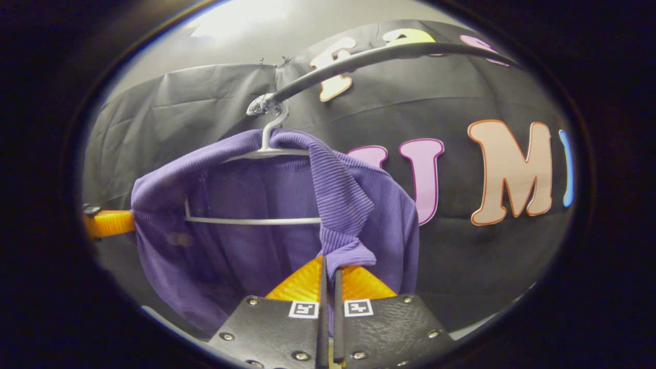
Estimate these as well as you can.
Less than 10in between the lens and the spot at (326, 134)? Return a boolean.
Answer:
false
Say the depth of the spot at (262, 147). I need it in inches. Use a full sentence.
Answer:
The distance from the camera to the spot at (262, 147) is 6.5in.
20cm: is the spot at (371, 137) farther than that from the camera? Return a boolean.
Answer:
true
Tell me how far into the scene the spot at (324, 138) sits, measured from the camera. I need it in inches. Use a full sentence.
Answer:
The estimated depth of the spot at (324, 138) from the camera is 23.4in.
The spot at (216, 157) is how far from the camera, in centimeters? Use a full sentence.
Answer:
Seen from the camera, the spot at (216, 157) lies at a depth of 13.9cm.
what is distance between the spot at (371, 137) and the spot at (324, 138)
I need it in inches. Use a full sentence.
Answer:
The spot at (324, 138) lies at a distance from the spot at (371, 137) of about 7.6in.
